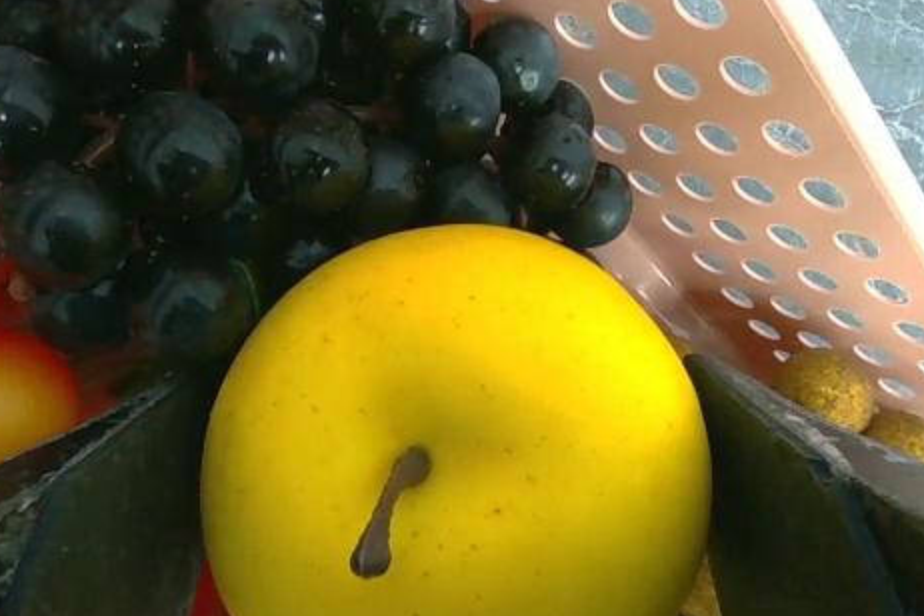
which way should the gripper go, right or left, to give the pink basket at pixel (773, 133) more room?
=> Left.
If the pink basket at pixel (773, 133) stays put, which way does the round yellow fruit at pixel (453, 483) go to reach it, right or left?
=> Right.
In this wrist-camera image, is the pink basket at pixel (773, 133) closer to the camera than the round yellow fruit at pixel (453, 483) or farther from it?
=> Farther.
